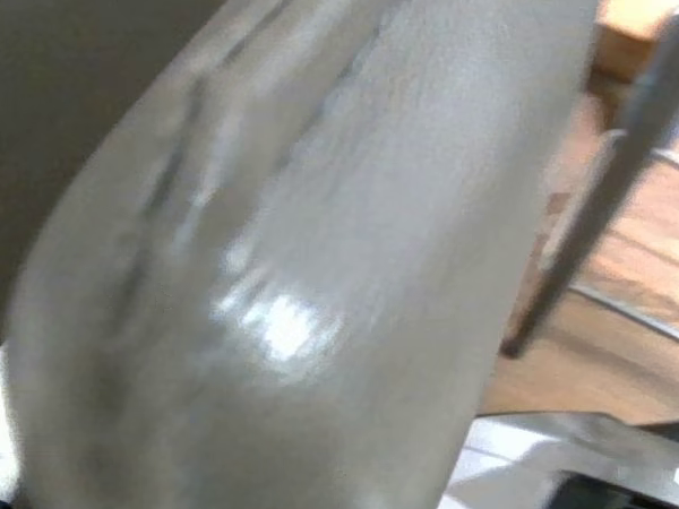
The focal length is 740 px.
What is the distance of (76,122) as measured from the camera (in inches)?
15.17

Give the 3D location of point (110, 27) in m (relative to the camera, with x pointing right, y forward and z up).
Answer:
(-0.130, 0.436, 0.129)

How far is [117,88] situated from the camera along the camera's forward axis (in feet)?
1.332

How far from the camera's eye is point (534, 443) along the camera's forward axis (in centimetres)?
64.7

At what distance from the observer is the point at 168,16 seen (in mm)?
448

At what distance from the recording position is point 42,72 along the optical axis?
0.406 m

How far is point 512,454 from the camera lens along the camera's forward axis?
637mm

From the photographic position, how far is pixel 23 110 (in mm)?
385

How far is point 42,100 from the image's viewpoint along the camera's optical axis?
0.392 meters

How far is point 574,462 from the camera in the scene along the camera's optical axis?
0.633m
